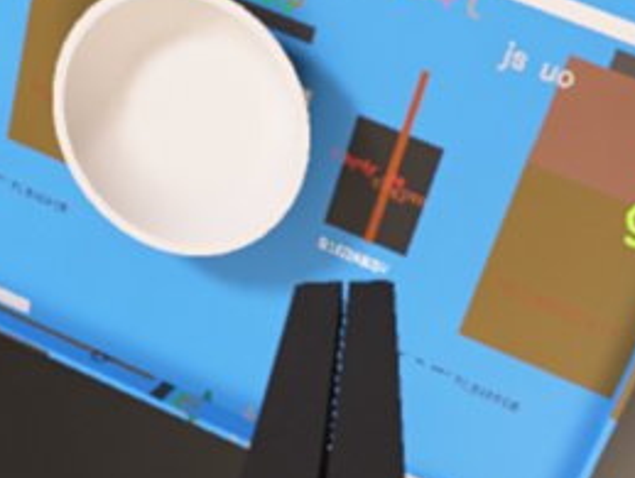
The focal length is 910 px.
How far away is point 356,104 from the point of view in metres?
0.248

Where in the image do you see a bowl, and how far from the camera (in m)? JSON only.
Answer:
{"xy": [180, 118], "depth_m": 0.264}

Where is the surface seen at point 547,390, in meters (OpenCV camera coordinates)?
(0.066, 0.043, 0.257)

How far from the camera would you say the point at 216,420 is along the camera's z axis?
0.292 m

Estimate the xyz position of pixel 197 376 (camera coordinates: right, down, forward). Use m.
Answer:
(-0.037, 0.043, 0.298)

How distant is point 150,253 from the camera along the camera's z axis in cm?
28.8

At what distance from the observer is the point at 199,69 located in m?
0.256

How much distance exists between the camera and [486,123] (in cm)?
23.7

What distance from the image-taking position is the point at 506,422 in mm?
265

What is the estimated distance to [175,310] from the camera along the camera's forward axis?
11.50 inches

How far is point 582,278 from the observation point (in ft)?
0.793
